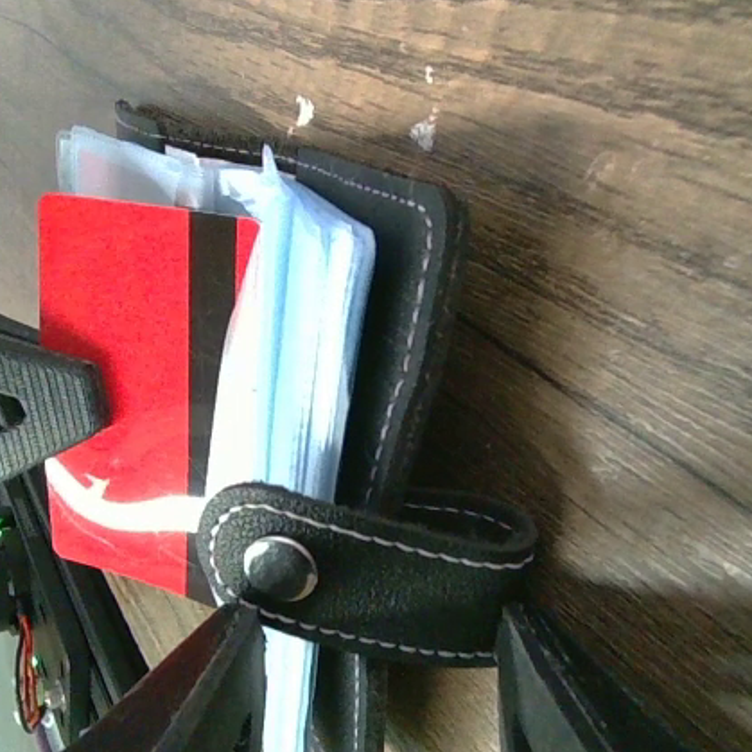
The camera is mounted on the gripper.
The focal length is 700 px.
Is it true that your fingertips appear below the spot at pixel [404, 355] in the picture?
Yes.

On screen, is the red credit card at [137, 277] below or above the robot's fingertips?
Above.

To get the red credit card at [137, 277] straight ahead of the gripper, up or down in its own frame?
Up.

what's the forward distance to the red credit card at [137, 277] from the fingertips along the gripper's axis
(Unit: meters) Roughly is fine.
Roughly 0.06m.

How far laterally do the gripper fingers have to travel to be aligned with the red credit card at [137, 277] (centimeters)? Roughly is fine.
5cm to the left.

